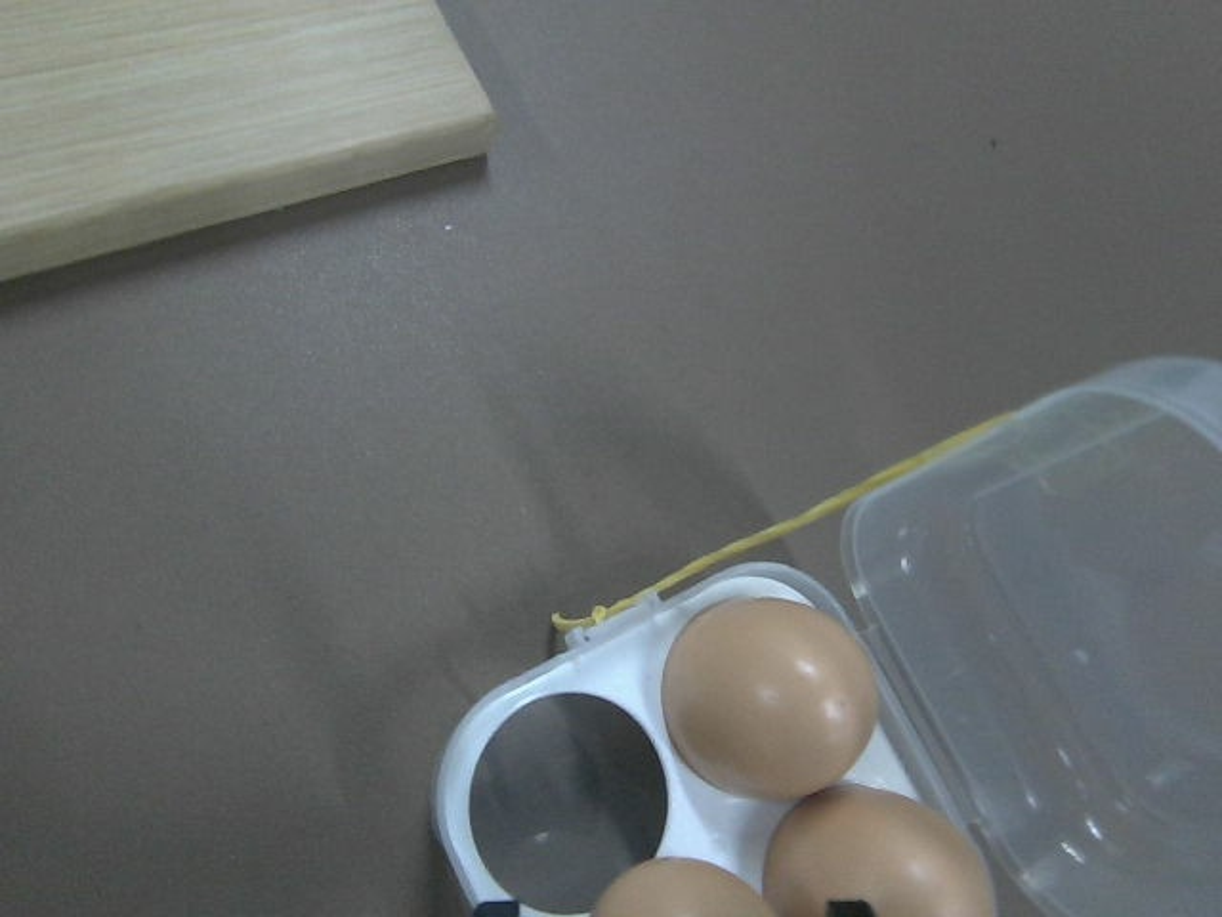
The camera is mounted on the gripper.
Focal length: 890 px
Input: Camera distance of the egg seen at x=770, y=696?
a. 7 inches
b. 4 inches
c. 1 inch
d. 2 inches
Output: a
Input: i wonder if the egg seen at x=770, y=696 is wider than 3 inches
a. Yes
b. No
Output: b
